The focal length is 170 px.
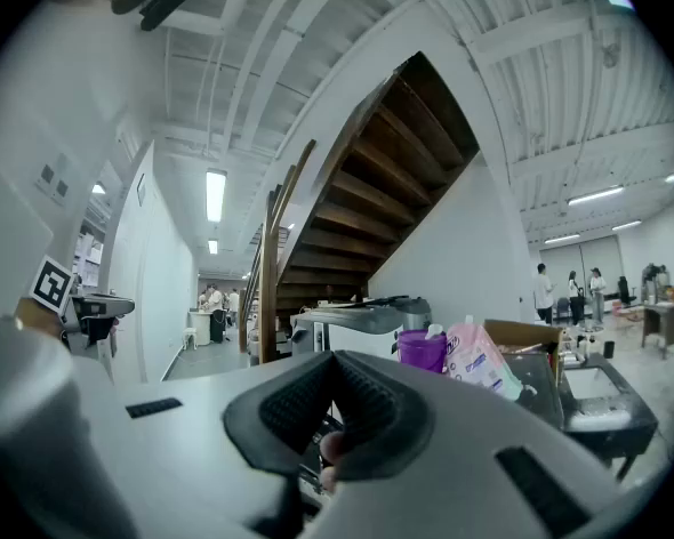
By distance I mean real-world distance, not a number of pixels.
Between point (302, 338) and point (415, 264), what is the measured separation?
1448mm

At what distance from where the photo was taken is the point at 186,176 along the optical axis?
1628 millimetres

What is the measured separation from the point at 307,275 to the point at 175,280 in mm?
2659

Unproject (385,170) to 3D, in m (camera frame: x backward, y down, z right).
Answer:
(-1.195, -0.762, 0.375)

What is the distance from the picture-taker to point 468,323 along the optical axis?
413mm

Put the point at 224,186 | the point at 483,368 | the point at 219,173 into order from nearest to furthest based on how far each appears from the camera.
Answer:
the point at 483,368 → the point at 219,173 → the point at 224,186

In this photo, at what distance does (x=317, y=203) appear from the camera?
3.928 feet

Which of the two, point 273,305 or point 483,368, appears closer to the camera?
point 483,368

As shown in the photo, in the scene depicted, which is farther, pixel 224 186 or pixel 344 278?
pixel 344 278

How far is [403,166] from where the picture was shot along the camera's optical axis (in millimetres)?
1310

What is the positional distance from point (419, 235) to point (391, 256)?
43.2 centimetres

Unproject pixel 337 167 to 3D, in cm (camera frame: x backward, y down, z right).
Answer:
(-103.1, -67.2, 0.5)

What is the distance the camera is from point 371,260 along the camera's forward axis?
2238 millimetres

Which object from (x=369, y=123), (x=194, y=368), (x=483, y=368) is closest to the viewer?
(x=483, y=368)

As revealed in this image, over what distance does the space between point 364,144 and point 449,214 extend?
3.721ft

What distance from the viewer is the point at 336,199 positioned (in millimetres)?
1351

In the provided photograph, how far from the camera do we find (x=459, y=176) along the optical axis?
143.2 centimetres

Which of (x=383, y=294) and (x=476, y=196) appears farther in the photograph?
(x=383, y=294)

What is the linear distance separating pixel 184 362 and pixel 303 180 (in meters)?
3.491

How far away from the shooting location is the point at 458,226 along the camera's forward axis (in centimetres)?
149.0

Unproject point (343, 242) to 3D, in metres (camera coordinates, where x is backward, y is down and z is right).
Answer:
(-1.707, -0.270, 0.064)

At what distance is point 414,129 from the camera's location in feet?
3.446

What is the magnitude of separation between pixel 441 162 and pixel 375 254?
1208 millimetres
